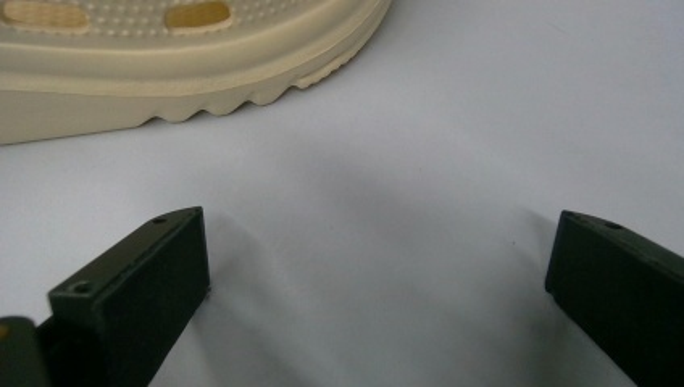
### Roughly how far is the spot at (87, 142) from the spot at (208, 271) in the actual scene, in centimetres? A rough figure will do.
Approx. 7 cm.

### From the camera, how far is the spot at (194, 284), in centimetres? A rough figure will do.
Approx. 8 cm.

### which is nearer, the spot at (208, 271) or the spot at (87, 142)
The spot at (208, 271).

